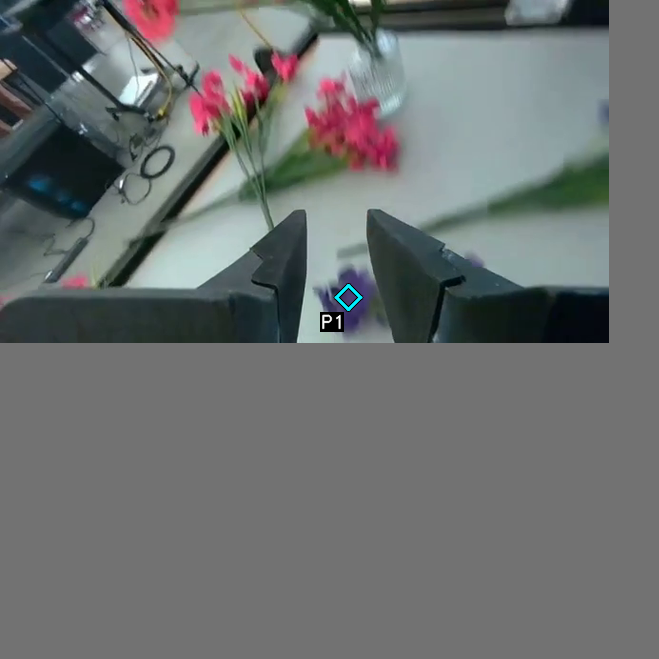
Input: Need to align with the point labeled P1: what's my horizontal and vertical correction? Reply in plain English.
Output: Shift it 2.2 cm to the right and 11.6 cm down.
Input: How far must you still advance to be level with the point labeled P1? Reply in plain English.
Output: Approx. 9.5 cm.
